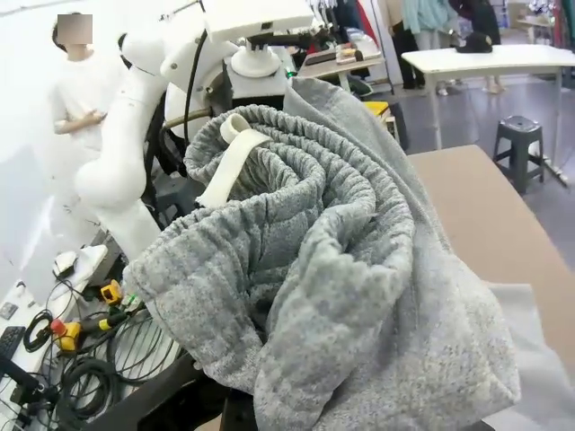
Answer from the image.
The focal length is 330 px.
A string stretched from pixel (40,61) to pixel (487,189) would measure 3.332 metres.
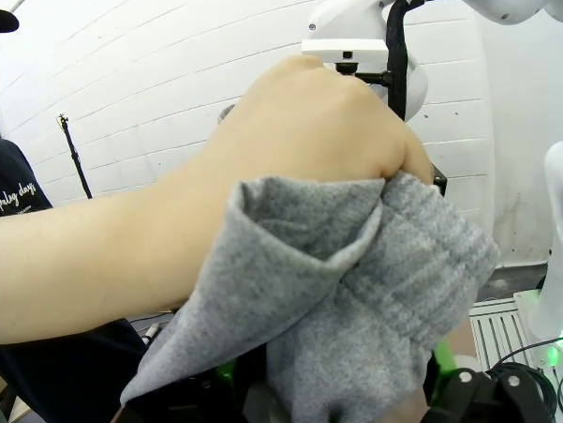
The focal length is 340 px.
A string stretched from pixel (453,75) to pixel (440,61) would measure 0.087 metres.
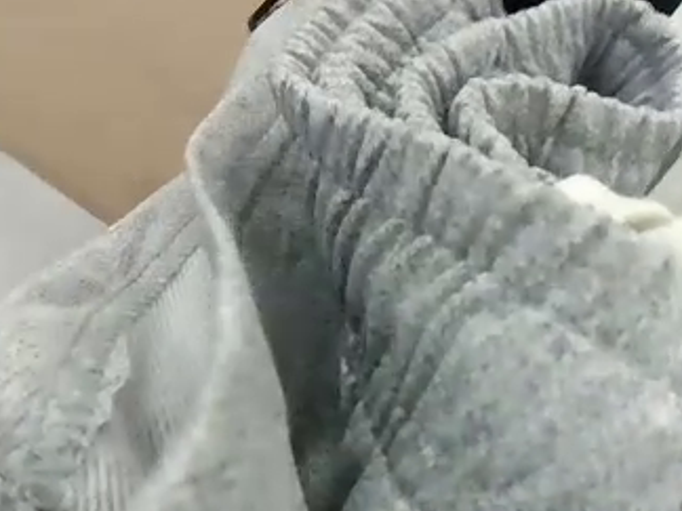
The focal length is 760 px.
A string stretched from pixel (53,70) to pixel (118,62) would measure 0.049 metres.
